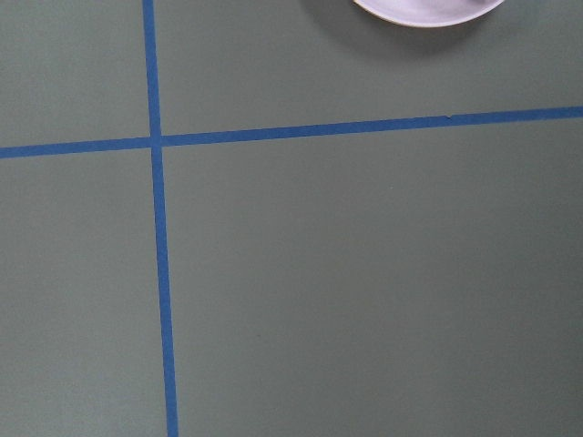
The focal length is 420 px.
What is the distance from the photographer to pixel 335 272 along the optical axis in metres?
0.389

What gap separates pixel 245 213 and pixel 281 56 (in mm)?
149

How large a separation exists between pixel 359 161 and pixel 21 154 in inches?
12.53

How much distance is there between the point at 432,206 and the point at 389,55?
144mm

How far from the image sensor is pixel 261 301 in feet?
1.282

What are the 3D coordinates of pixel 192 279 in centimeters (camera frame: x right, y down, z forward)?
(-9.2, 5.5, 39.3)

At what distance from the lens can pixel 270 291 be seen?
39.1 centimetres

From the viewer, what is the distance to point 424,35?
38.9cm

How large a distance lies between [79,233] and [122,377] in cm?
14.0

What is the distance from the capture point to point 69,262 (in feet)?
1.300

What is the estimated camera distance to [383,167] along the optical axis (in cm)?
38.9

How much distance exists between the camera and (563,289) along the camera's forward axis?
382 mm

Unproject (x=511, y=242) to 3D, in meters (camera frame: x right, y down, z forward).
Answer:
(0.200, 0.020, 0.384)

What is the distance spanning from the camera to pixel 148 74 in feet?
1.298

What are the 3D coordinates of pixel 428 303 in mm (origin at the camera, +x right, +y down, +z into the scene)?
(125, 76, 386)

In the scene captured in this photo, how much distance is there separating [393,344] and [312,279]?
0.095 meters

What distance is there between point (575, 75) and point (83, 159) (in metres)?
0.461

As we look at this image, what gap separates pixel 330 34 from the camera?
15.40 inches
